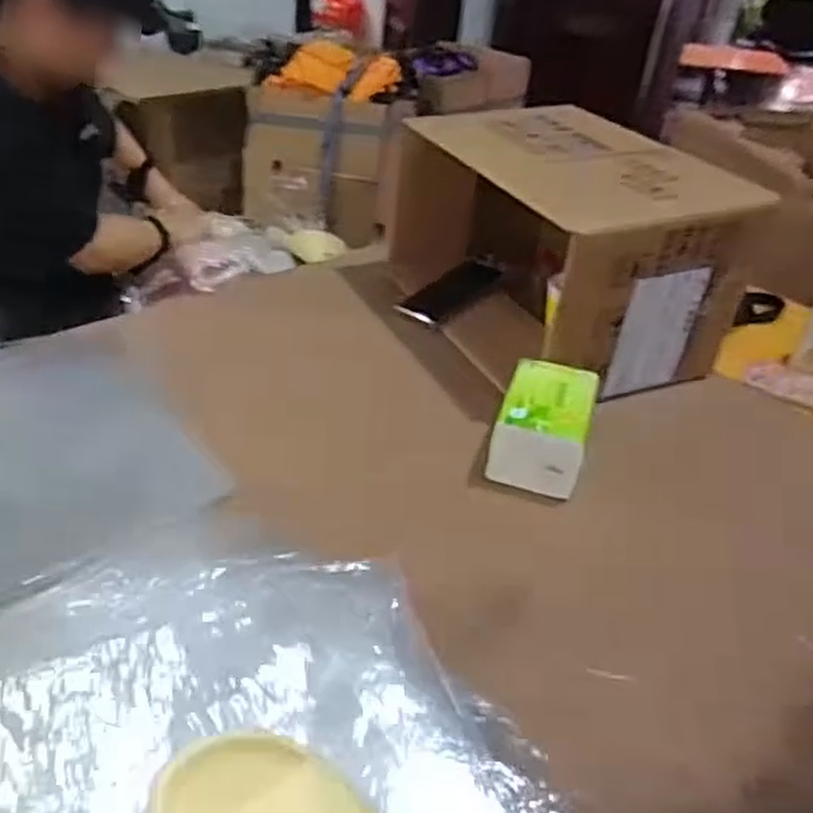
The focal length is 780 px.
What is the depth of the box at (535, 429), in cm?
85.1
